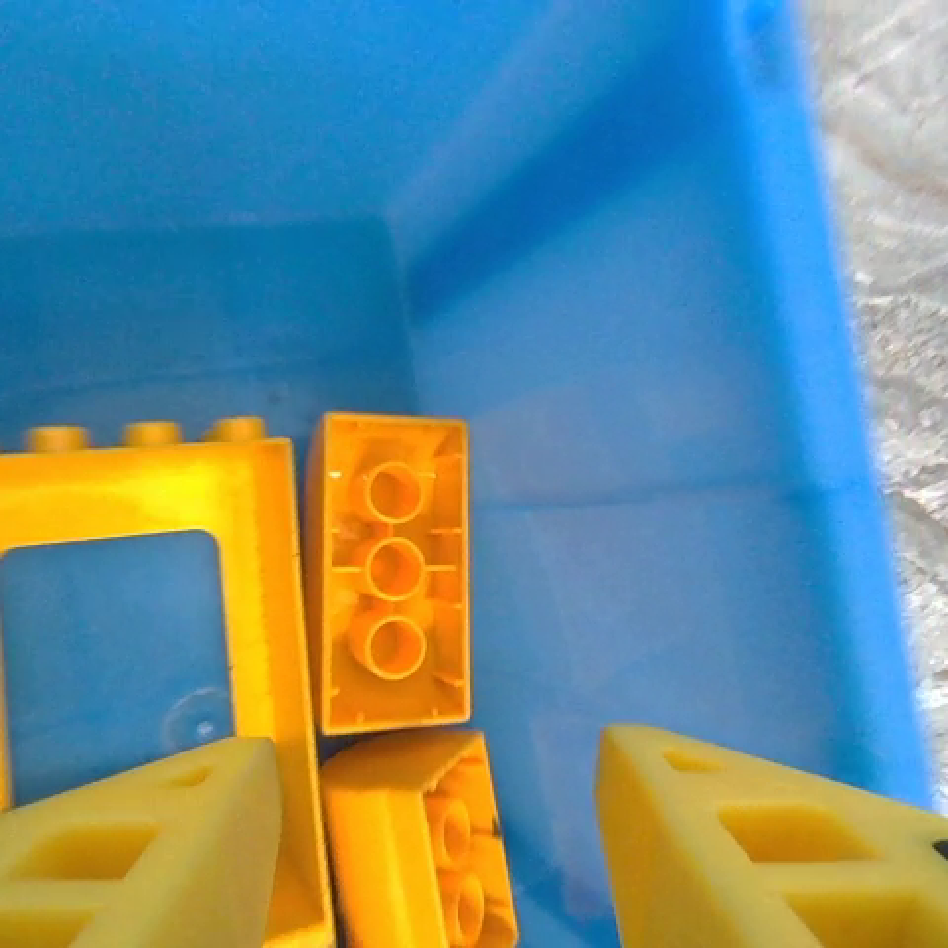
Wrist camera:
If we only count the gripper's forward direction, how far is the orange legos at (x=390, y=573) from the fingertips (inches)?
3 in
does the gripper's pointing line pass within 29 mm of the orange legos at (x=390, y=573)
Yes
